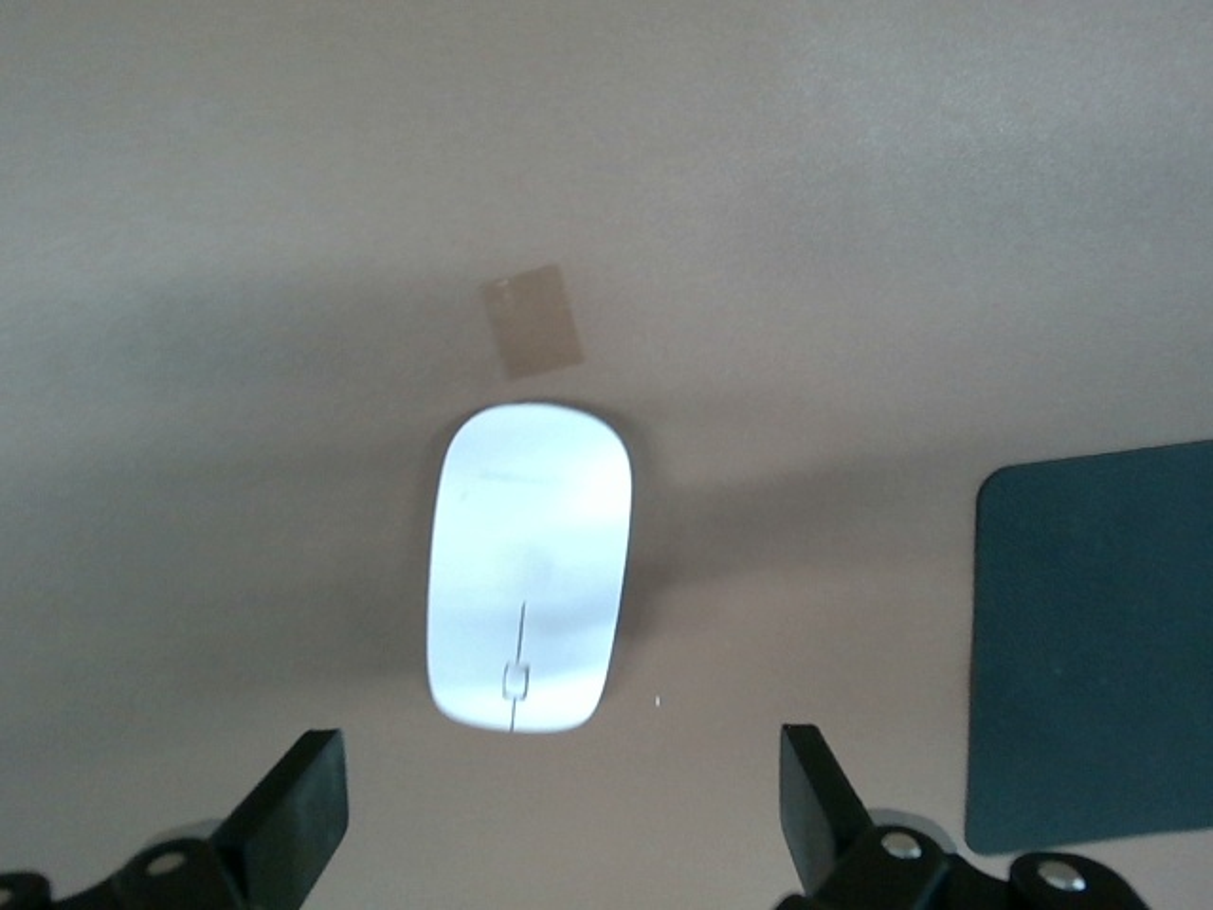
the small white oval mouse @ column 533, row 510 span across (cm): 5.9
